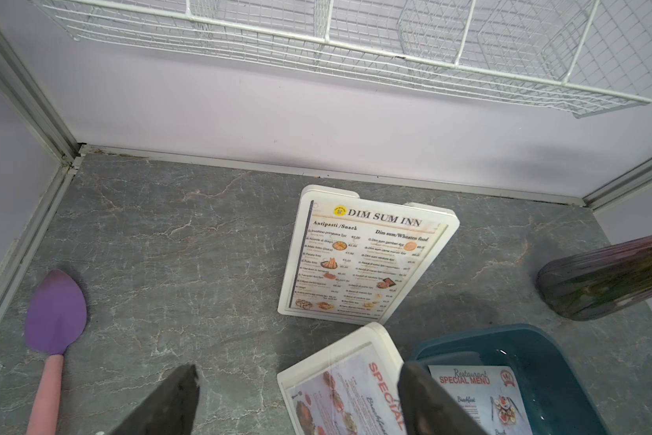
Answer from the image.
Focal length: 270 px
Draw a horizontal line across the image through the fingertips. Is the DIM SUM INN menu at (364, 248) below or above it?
In the image, the DIM SUM INN menu at (364, 248) is above the fingertips.
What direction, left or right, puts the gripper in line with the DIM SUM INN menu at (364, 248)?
For the DIM SUM INN menu at (364, 248), it's right.
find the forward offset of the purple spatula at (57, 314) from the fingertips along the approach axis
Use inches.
Still 8.3 in.
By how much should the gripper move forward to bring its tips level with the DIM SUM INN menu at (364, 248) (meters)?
Looks like 0.203 m.
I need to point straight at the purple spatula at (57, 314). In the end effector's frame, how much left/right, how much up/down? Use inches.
Aligning the claw with the purple spatula at (57, 314) in the gripper's frame takes 12.6 in left and 6.7 in down.
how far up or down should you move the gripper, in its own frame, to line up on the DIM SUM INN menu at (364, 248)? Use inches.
For the arm to point straight at the DIM SUM INN menu at (364, 248), its up/down shift in gripper coordinates is 2.7 in down.
